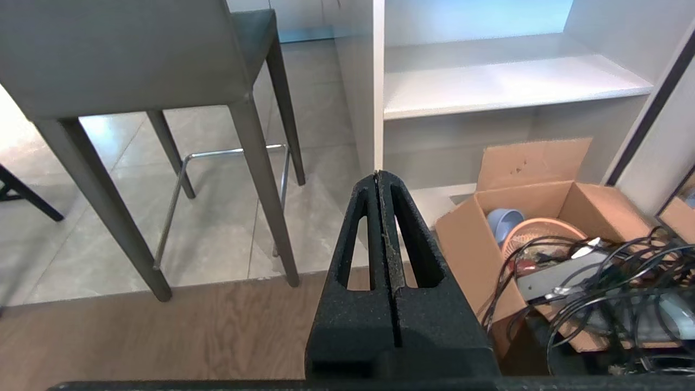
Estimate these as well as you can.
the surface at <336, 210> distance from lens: 1101 millimeters.
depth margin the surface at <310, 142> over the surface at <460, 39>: 495 millimeters.
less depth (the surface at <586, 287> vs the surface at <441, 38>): The surface at <586, 287>.
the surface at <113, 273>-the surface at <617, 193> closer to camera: The surface at <617, 193>.
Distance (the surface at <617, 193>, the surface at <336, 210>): 729 millimeters.
